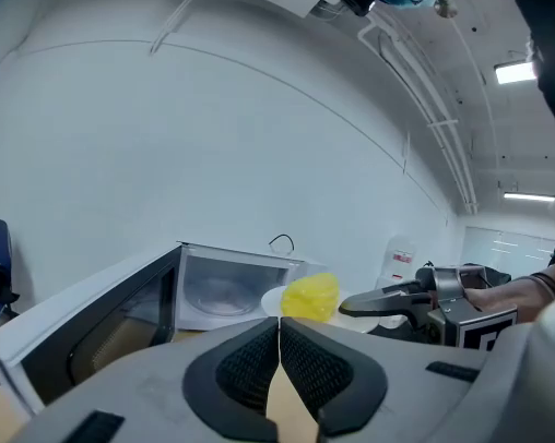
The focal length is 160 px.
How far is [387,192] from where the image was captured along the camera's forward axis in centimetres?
153.2

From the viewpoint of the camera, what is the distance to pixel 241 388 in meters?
0.058

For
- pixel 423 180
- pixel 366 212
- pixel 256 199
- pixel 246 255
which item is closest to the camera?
pixel 246 255

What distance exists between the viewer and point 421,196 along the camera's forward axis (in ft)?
6.402

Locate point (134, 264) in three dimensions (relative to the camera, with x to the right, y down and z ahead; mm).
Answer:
(-160, 45, 146)

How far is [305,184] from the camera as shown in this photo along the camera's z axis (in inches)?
43.21

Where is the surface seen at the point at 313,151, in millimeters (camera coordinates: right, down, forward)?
(249, -498, 1117)

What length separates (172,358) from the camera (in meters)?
0.048

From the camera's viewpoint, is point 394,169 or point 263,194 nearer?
point 263,194

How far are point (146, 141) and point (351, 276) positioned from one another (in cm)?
175.2

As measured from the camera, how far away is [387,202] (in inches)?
60.49

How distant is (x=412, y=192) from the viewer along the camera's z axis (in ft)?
5.936

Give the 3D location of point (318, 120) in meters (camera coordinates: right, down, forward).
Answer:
(0.304, -0.758, 1.131)

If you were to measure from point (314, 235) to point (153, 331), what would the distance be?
105.2 centimetres

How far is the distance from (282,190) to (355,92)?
1.308 meters

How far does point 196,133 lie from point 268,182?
49.3 cm

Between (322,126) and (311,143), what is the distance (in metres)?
0.199

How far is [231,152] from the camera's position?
88.4cm

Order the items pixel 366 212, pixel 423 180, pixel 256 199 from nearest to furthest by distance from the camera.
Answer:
pixel 256 199
pixel 366 212
pixel 423 180

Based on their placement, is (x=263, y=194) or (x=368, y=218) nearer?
(x=263, y=194)

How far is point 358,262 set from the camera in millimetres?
1387

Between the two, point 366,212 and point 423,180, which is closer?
point 366,212

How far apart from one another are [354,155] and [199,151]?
118.5 cm
